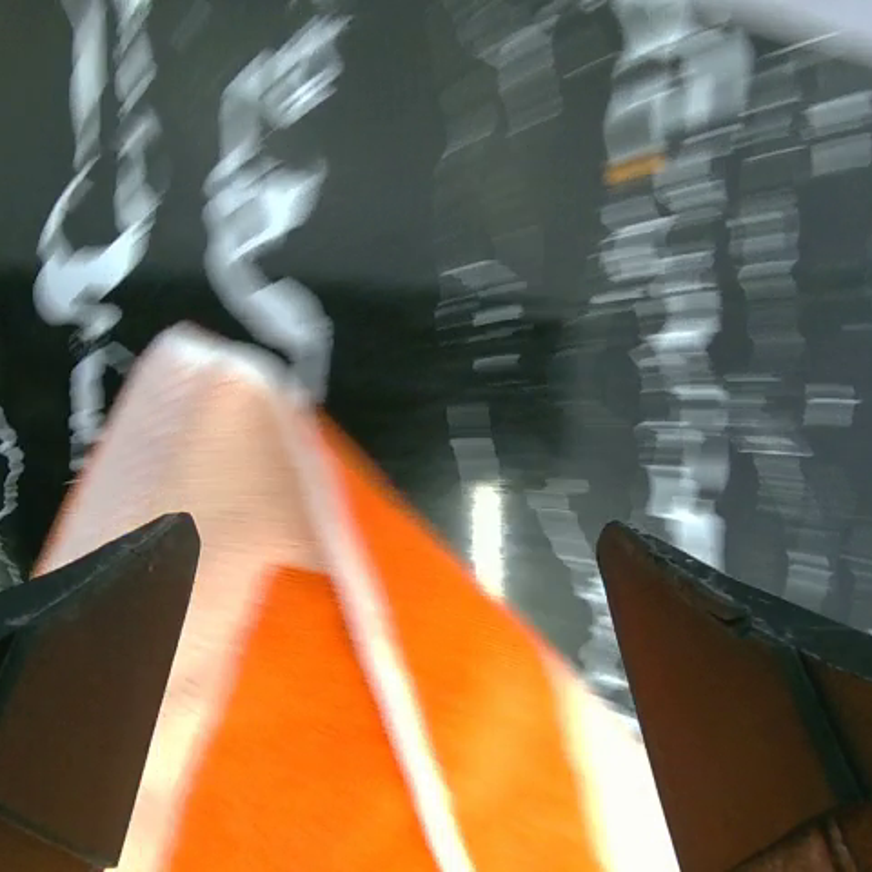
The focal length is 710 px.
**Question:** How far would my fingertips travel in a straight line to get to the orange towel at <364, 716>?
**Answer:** 6.7 cm

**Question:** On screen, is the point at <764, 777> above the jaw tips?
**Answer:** no

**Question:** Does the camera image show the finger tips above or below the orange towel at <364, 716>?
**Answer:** above

